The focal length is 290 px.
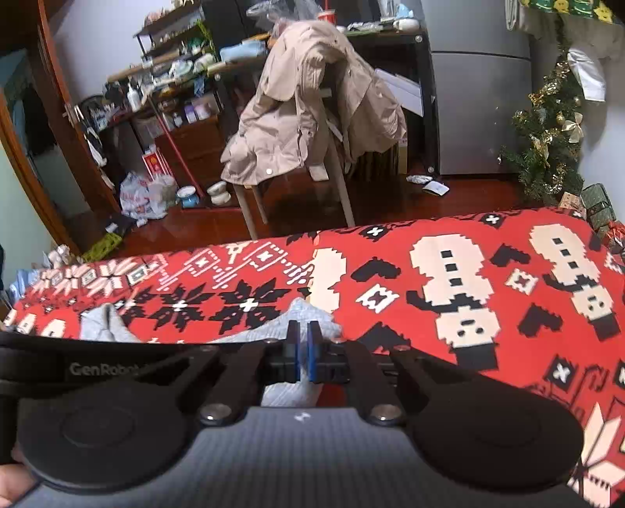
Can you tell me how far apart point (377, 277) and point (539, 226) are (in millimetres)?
171

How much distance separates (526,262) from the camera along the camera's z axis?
17.8cm

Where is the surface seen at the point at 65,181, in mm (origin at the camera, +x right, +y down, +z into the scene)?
(-2365, -749, 2085)

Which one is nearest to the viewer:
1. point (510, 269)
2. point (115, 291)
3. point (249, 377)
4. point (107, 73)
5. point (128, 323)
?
point (249, 377)

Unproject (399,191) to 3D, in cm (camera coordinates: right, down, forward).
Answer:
(41.2, -28.1, 117.3)

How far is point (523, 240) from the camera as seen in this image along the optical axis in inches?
7.66

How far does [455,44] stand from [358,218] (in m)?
0.870

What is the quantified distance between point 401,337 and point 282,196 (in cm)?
124.0

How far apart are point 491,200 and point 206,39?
5.080 feet

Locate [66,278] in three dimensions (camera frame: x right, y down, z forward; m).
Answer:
(-0.328, 0.030, 0.301)

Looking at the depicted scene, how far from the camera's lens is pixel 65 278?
30.4 cm

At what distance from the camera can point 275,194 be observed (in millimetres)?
1372

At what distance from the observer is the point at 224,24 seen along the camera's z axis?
39.64 inches

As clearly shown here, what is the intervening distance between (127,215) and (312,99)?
1.493 m

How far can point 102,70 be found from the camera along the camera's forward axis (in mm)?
1373

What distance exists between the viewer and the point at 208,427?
5.3 cm

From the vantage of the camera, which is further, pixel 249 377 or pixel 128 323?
pixel 128 323

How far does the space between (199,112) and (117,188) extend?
88.4 centimetres

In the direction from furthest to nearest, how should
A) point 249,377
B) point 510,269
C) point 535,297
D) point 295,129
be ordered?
point 295,129
point 510,269
point 535,297
point 249,377

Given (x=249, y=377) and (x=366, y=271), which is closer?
(x=249, y=377)

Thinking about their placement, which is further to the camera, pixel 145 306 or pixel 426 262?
pixel 145 306

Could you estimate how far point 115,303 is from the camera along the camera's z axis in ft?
0.801

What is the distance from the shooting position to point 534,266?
17.3 centimetres
